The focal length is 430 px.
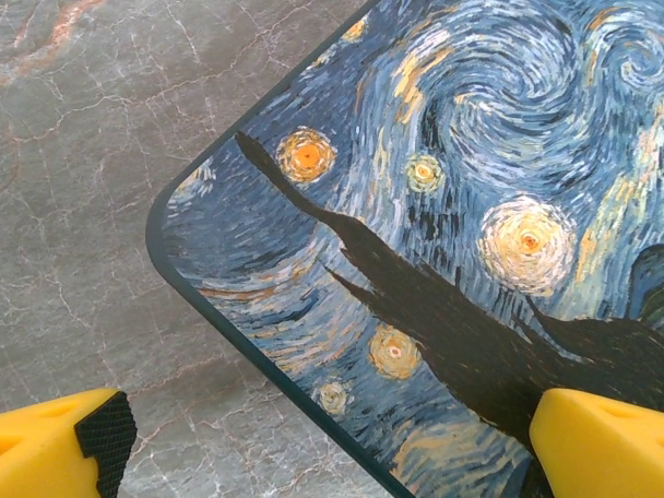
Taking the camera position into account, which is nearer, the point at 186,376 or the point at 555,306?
the point at 555,306

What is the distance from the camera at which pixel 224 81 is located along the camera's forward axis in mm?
178

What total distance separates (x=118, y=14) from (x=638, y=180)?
19.8 cm

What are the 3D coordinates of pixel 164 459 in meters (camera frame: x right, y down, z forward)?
(-0.059, 0.074, 0.150)

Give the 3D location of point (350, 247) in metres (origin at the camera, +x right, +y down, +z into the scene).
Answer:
(0.004, 0.000, 0.099)

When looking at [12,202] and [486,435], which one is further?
[12,202]

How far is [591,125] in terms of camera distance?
0.350 ft

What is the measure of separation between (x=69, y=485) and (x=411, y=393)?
6.7cm

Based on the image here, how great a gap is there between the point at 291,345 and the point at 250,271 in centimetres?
1.9

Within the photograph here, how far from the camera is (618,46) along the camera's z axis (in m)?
0.111

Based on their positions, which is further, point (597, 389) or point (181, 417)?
point (181, 417)

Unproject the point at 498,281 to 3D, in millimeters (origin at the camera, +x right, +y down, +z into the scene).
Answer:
(38, 7, 99)

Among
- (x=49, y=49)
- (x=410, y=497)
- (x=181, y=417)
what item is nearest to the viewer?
(x=410, y=497)

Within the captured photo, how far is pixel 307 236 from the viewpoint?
9.9cm

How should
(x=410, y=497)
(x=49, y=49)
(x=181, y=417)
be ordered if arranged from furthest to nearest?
1. (x=49, y=49)
2. (x=181, y=417)
3. (x=410, y=497)

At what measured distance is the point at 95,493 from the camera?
0.080 meters

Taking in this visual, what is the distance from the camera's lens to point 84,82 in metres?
0.172

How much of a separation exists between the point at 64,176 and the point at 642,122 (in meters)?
0.190

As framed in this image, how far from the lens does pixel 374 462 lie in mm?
92

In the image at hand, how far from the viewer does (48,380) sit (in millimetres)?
151

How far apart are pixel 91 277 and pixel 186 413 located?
0.201 feet

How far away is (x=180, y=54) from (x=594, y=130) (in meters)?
0.156

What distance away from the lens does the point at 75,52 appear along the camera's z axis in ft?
0.571
